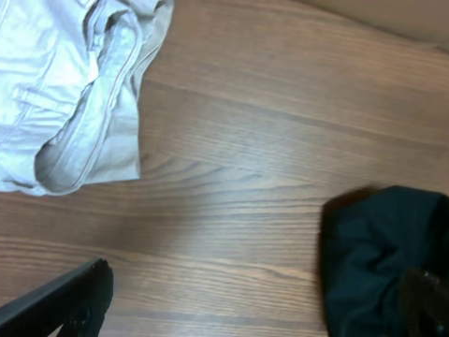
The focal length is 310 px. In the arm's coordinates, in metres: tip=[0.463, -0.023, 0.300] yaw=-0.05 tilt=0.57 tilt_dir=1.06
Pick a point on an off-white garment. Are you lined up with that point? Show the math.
Off-white garment: at (56, 56)
Where the gripper would land: (191, 205)
Gap right in the image: about -0.149 m
Gap up in the image: about 0.164 m
Image right, in the arm's axes = (cos(yaw), sin(yaw)) = (cos(-0.05), sin(-0.05)) = (0.999, -0.050)
Image up, in the arm's axes = (-sin(yaw), cos(yaw)) = (0.050, 0.999)
Move = gap right * image right + gap up * image up = -0.149 * (0.999, -0.050) + 0.164 * (0.050, 0.999) = (-0.141, 0.171) m
Goal = tip + move = (0.463, -0.023) + (-0.141, 0.171) = (0.322, 0.148) m
Distance to move = sqrt((-0.141)^2 + 0.171^2) = 0.222 m
Lined up (within 0.02 m)? 0.222 >= 0.02, so no
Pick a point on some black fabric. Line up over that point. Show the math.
Black fabric: at (408, 228)
Where the gripper would land: (191, 205)
Gap right in the image: about 0.276 m
Gap up in the image: about -0.029 m
Image right, in the arm's axes = (cos(yaw), sin(yaw)) = (cos(-0.05), sin(-0.05)) = (0.999, -0.050)
Image up, in the arm's axes = (-sin(yaw), cos(yaw)) = (0.050, 0.999)
Move = gap right * image right + gap up * image up = 0.276 * (0.999, -0.050) + (-0.029) * (0.050, 0.999) = (0.274, -0.043) m
Goal = tip + move = (0.463, -0.023) + (0.274, -0.043) = (0.737, -0.066) m
Distance to move = sqrt(0.274^2 + (-0.043)^2) = 0.277 m
Already lined up (within 0.02 m)? 0.277 >= 0.02, so no
